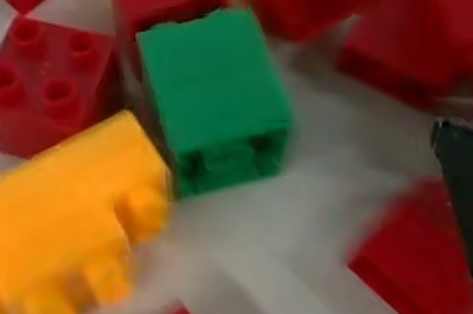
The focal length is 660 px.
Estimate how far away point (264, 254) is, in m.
0.17
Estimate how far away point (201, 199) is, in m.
0.18
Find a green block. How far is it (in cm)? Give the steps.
Pixel: (213, 87)
Edge pixels: (193, 21), (243, 181)
Size in the image = sqrt((243 - 193)^2 + (181 - 21)^2) = 168 px
True size: about 4.6 cm
Distance = focal length * true size / size in the image = 660 * 4.6 / 168 = 18.1 cm
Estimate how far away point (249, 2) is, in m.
0.21
